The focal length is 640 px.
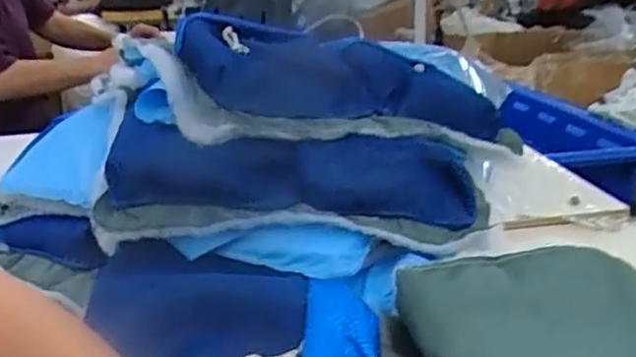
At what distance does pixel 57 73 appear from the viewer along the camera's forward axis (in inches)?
48.48

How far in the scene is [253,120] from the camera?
0.48 m

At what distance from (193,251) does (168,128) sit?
0.10 metres

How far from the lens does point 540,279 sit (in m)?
0.41

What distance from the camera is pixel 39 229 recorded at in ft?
1.74

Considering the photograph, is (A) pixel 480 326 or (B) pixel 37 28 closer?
(A) pixel 480 326

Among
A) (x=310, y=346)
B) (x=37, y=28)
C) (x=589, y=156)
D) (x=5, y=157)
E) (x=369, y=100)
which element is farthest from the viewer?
(x=37, y=28)

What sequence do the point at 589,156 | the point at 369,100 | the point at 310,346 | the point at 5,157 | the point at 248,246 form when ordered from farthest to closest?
the point at 589,156
the point at 5,157
the point at 369,100
the point at 248,246
the point at 310,346

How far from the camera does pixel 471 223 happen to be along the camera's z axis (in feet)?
1.63

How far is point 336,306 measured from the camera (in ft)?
1.20

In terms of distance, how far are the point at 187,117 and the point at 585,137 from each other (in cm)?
121.4

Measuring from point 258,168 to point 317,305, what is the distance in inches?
5.96

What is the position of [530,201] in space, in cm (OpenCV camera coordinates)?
(22.4, 2.4, 67.7)

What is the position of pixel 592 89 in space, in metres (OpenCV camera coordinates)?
(0.778, -0.251, 1.818)

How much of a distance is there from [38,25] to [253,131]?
1.31m

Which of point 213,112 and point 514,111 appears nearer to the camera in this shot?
point 213,112

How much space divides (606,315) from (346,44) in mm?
362

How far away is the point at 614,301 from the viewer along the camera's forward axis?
403mm

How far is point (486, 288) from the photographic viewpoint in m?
0.39

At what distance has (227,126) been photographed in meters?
0.47

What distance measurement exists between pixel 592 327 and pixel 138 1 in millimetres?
2394

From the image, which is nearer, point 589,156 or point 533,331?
point 533,331

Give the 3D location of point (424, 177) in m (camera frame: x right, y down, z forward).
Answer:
(0.083, -0.001, 0.495)
